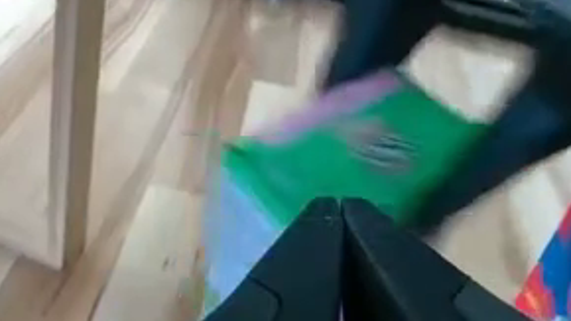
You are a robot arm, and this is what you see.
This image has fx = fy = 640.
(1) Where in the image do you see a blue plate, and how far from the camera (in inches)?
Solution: I'd need a view that shows the blue plate, and this one doesn't.
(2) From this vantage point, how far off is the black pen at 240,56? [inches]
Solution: The camera can't see the black pen from here.
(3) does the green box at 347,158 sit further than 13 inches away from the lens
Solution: nope
